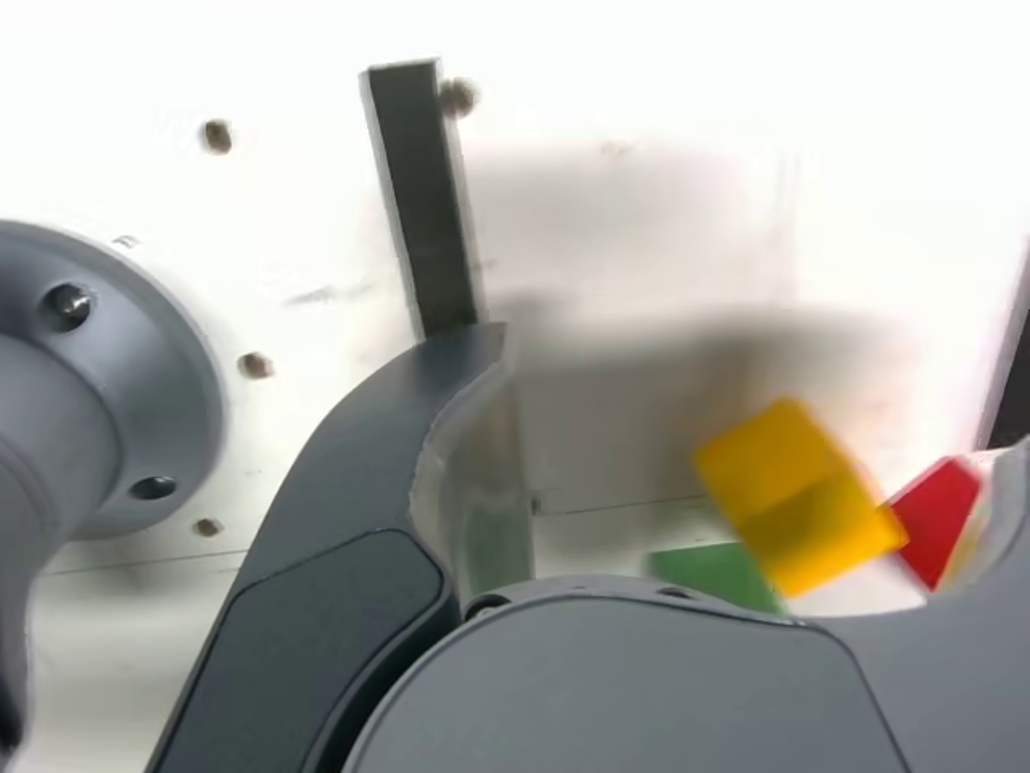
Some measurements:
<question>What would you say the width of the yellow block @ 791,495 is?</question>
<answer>3.8 cm</answer>
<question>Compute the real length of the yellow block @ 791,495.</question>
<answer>5.3 cm</answer>
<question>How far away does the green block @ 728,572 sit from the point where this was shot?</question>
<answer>22.7 cm</answer>
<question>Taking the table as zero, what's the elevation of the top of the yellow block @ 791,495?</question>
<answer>4.0 cm</answer>
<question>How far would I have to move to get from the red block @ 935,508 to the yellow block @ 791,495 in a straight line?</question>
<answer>7.6 cm</answer>
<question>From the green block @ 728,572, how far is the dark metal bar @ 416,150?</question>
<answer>17.7 cm</answer>
